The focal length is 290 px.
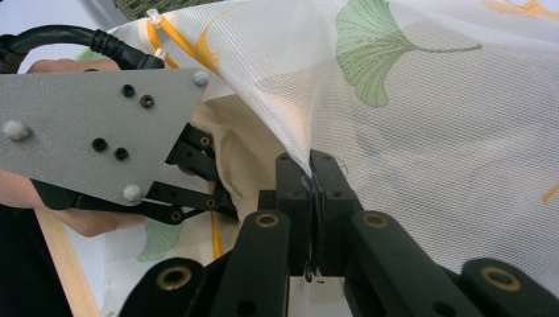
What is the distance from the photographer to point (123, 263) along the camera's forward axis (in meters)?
0.214

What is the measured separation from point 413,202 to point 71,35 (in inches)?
7.84

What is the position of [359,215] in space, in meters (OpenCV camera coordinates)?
(0.021, 0.015, 0.076)

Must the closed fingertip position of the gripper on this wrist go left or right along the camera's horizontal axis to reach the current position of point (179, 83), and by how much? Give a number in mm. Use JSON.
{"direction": "left", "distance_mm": 49}

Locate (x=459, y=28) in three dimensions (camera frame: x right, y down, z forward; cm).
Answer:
(11.9, -8.6, 18.8)

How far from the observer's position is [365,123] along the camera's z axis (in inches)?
7.49

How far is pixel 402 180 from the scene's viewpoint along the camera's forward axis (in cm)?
18.0

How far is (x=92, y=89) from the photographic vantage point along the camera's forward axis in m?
0.099

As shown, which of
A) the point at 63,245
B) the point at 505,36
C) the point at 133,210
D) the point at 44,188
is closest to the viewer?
the point at 44,188

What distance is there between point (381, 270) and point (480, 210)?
15.2 centimetres

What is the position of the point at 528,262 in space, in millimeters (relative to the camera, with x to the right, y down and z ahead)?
(141, 59, 161)

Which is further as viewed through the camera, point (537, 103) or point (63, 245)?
point (63, 245)

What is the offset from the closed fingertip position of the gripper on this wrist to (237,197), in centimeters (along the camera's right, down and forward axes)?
(-3.4, 1.8, 6.5)

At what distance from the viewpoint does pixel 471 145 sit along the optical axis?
0.178 meters

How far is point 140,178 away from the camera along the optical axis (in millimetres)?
108

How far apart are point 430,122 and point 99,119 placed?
180mm

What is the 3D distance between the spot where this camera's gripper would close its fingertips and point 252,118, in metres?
0.087

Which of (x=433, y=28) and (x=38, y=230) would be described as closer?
(x=433, y=28)

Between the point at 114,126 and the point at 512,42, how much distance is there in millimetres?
226

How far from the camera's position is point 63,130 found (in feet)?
0.316

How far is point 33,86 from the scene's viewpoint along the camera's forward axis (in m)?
0.092

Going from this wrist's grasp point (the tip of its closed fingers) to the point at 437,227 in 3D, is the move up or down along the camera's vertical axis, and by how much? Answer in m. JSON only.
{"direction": "down", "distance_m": 0.036}

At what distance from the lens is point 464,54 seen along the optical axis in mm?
184

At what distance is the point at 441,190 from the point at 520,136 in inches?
2.26

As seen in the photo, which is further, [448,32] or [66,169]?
[448,32]

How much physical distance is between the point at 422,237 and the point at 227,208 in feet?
0.395

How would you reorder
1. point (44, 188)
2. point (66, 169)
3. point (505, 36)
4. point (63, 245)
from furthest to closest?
point (63, 245), point (505, 36), point (44, 188), point (66, 169)
